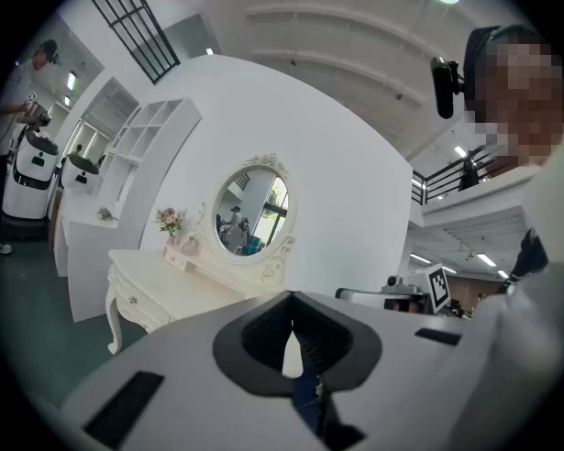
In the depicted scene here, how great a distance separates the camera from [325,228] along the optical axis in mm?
725

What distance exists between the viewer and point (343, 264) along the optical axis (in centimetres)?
69.5

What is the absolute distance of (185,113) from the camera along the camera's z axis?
0.809 metres

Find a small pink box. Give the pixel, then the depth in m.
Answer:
[182, 258], 0.651 m

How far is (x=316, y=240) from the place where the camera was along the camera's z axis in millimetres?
718

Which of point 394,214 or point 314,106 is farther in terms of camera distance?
point 314,106

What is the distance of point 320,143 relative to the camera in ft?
2.628

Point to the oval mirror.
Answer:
[250, 211]

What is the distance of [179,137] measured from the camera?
0.875 meters

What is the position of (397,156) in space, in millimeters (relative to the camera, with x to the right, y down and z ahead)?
(851, -517, 778)

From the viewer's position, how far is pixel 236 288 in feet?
2.088

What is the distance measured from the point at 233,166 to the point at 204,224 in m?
0.413

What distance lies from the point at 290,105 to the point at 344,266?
120.5 centimetres

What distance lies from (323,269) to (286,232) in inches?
10.88

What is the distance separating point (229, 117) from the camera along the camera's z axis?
0.934 metres

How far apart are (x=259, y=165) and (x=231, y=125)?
1.659ft

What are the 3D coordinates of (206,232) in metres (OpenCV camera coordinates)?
(-0.444, 0.040, 0.765)
